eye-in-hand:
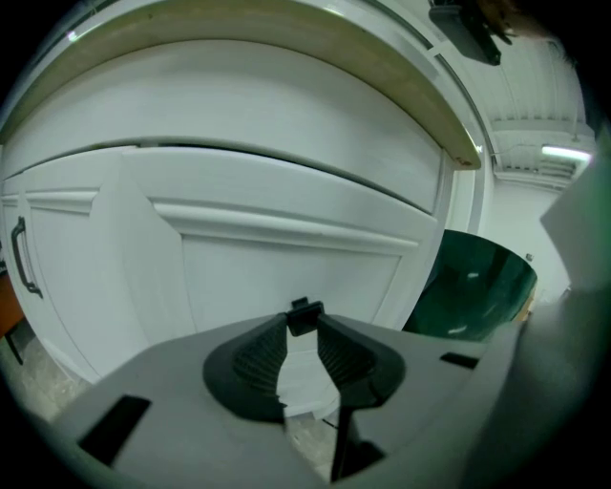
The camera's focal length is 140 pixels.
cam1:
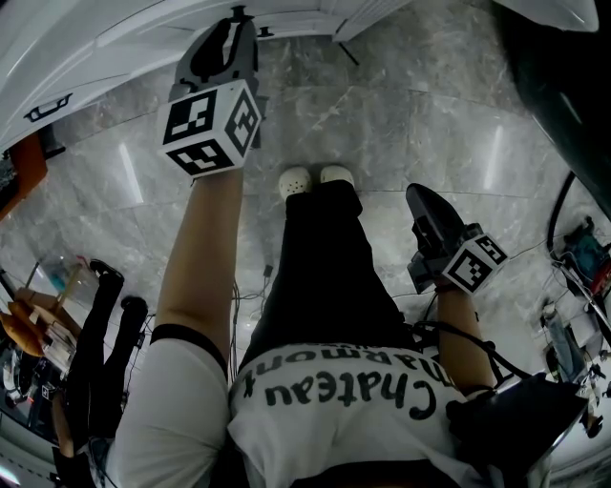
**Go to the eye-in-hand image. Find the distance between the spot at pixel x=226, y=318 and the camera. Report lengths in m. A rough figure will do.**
0.12

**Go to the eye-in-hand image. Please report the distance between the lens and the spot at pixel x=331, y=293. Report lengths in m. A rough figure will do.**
0.14

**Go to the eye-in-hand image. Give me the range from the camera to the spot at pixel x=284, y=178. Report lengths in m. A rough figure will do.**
0.10

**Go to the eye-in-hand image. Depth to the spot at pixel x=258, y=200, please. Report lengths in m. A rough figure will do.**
0.10

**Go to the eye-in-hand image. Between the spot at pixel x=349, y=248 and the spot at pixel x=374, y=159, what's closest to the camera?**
spot at pixel x=374, y=159

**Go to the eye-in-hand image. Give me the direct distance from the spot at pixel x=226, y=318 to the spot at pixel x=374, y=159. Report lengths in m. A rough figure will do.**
0.19

